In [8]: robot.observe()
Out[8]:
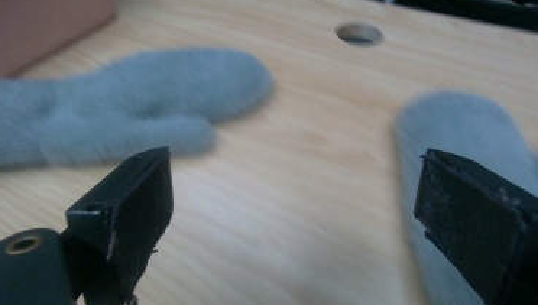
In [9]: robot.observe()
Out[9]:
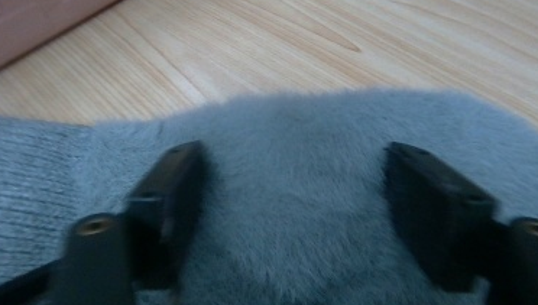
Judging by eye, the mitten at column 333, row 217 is 9.7 cm from the camera.
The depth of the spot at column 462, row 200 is 6.9 cm.
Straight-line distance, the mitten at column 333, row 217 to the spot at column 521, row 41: 15.5 cm.
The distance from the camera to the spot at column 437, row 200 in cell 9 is 7.6 cm.
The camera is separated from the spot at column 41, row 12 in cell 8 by 28.6 cm.
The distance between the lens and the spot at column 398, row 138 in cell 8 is 21.8 cm.
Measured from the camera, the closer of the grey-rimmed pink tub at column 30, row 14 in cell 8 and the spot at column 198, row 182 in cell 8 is the spot at column 198, row 182 in cell 8.
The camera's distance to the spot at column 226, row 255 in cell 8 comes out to 18.0 cm.
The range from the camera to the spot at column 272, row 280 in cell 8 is 17.1 cm.
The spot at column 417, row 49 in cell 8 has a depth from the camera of 32.1 cm.
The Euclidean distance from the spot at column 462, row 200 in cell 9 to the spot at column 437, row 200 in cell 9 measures 0.7 cm.
